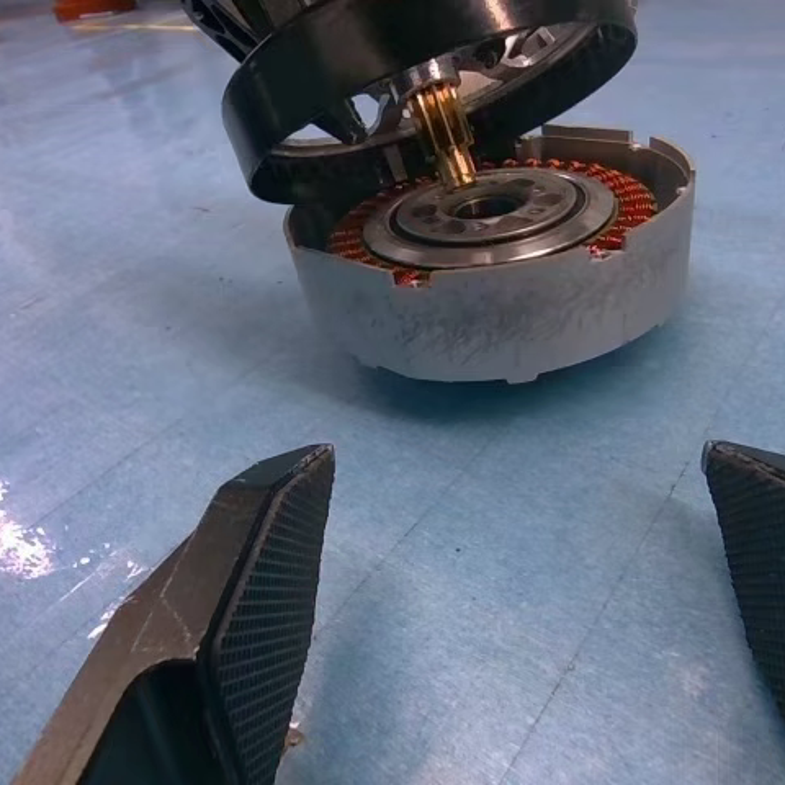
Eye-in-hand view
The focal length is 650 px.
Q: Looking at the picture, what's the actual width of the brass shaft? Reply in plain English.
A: Somewhere near 1.0 cm.
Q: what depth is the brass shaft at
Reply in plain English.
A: About 14.9 cm from the camera.
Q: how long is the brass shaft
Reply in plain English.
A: close to 2.4 cm
